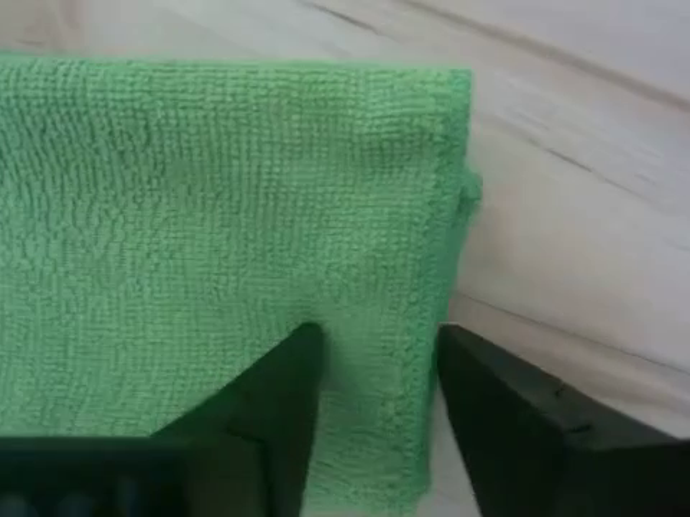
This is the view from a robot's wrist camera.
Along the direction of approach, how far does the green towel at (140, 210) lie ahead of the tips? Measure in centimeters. 0.6 cm.
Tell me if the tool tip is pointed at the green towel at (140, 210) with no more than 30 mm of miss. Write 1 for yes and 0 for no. 0
